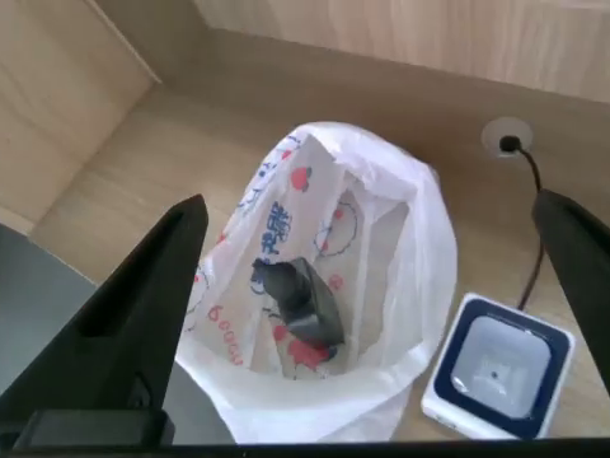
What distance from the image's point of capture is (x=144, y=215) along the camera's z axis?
1.984 feet

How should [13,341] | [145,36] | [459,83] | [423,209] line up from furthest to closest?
[13,341]
[145,36]
[459,83]
[423,209]

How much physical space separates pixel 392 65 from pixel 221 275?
39.3 cm

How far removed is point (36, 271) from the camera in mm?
1620

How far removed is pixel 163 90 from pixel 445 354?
62.3 cm

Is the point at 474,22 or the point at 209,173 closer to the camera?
the point at 474,22

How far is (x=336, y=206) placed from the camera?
491 millimetres

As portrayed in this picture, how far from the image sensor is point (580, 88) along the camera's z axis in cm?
46.1

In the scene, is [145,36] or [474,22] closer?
[474,22]

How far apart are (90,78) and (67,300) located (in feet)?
3.65

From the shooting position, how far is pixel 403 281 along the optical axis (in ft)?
1.38

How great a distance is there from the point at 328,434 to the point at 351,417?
26mm

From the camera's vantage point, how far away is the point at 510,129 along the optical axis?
487 millimetres

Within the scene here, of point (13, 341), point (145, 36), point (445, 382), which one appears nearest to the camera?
point (445, 382)

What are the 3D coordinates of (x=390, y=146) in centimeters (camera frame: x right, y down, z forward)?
(9.0, -8.5, 42.7)

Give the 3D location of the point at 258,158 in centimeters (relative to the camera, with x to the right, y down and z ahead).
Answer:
(-6.3, -9.8, 58.4)

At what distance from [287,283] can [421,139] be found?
0.29 meters

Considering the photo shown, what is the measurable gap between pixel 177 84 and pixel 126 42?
0.311ft

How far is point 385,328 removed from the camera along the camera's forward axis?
40.9 cm

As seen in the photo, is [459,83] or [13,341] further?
[13,341]

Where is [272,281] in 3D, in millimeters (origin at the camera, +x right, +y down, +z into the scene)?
(-25, 43, 342)

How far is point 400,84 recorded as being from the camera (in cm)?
57.6

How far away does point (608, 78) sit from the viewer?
1.419ft
